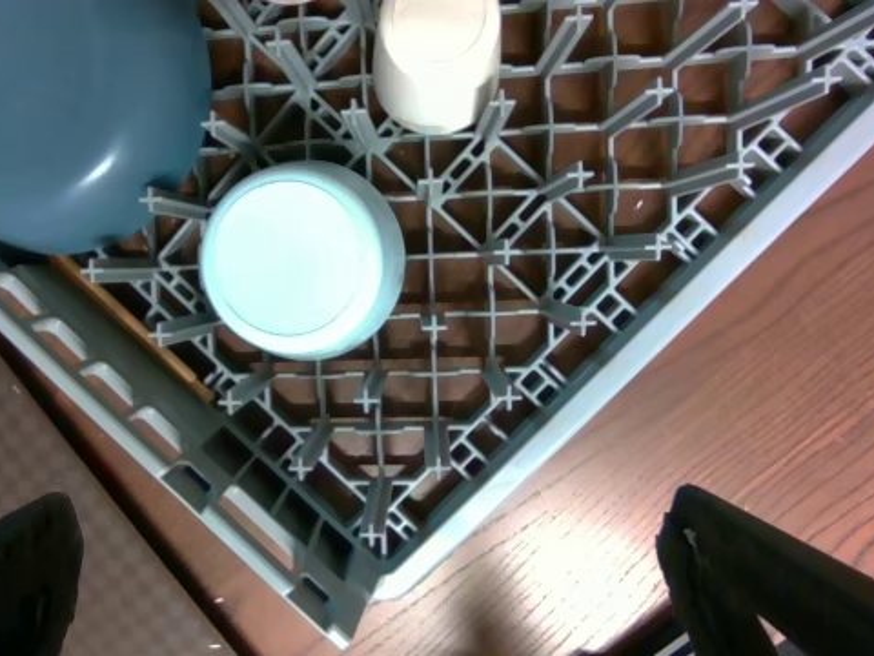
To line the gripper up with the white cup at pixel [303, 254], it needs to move 3.1 centimetres left.
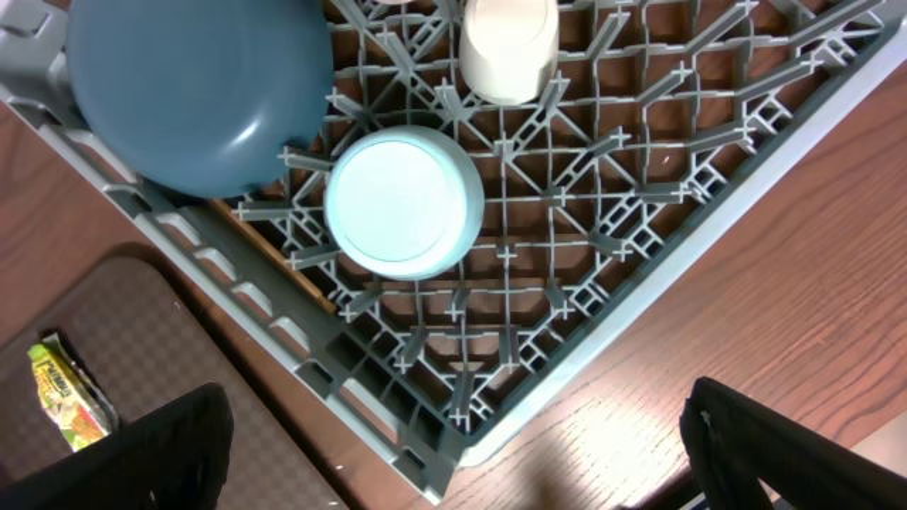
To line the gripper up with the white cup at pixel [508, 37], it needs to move 3.4 centimetres right.
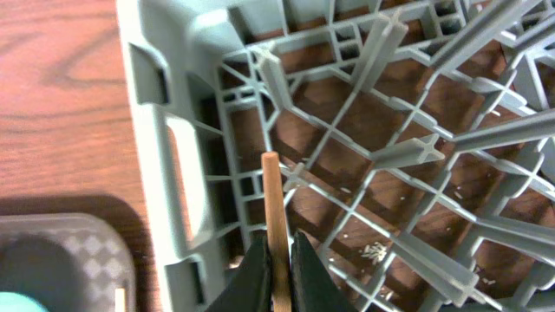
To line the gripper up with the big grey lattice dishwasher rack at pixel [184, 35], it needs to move 5.2 centimetres left.
